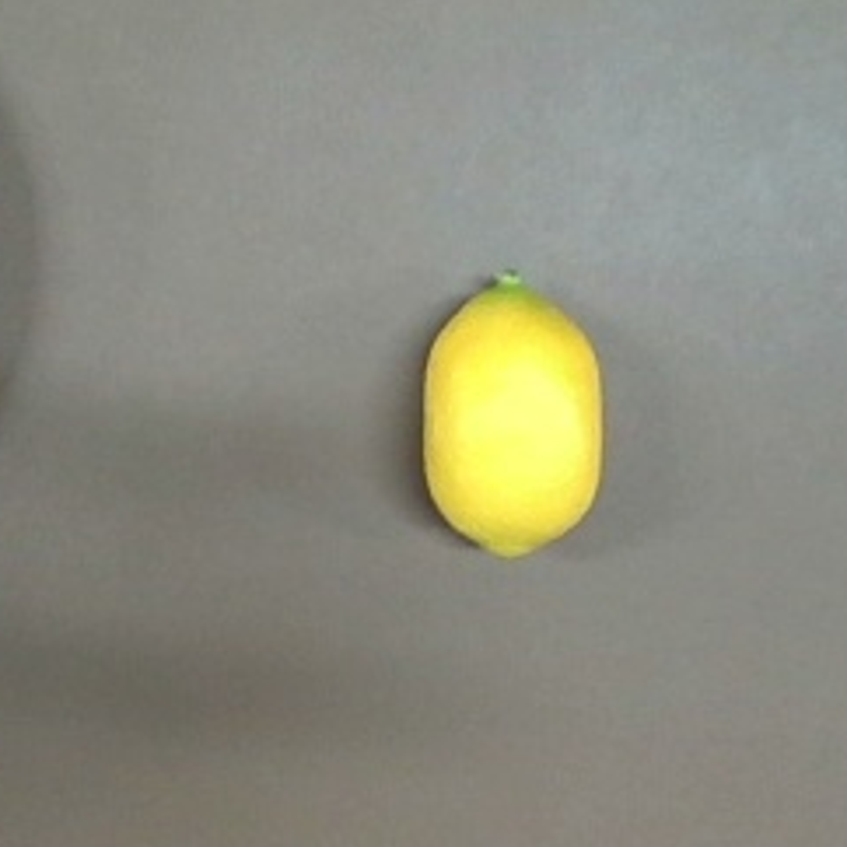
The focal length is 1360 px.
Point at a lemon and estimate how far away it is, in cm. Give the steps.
Location: (512, 411)
Edge pixels: (512, 274), (512, 558)
Span in pixels = 558 - 274 = 284 px
Physical span: about 9.2 cm
Depth = focal length * physical span / span in pixels = 1360 * 9.2 / 284 = 44.1 cm
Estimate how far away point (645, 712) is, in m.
0.506
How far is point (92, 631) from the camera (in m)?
0.496
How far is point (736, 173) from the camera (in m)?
0.462
